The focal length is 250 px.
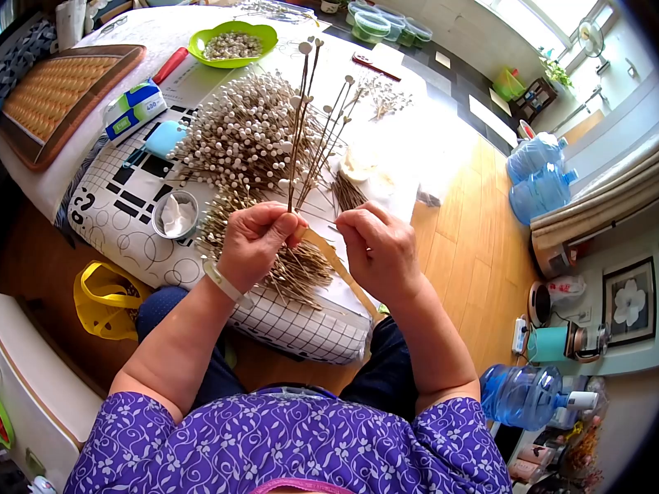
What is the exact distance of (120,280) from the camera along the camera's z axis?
1.823 ft

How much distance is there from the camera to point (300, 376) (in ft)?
2.41

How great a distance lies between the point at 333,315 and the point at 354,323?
0.04m

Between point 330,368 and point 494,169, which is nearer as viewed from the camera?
point 330,368

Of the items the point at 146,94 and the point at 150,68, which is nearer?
the point at 146,94

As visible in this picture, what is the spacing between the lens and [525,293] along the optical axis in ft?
3.65

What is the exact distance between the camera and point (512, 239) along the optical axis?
45.96 inches

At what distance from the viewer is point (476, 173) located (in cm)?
119.6

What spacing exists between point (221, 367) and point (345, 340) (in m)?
0.21

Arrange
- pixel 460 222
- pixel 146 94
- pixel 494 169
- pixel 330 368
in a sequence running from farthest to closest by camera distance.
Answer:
1. pixel 494 169
2. pixel 460 222
3. pixel 330 368
4. pixel 146 94

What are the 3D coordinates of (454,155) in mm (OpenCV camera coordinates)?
(667, -473, 1151)

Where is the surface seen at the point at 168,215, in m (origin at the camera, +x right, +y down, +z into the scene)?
(-0.263, -0.052, 0.353)

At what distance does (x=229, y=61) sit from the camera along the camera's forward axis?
1.549 feet

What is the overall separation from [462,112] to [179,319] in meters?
1.89

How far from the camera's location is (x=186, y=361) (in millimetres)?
237

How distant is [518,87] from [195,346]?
296.7 cm

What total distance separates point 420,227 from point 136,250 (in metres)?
0.96

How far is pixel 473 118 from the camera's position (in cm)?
141.8

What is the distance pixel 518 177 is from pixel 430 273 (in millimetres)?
1001

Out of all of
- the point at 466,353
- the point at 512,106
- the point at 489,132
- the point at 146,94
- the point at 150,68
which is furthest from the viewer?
the point at 512,106

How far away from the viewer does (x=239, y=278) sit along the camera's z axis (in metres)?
0.26

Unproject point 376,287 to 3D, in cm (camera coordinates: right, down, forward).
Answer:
(5.0, 4.3, 26.2)

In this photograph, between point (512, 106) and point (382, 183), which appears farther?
point (512, 106)
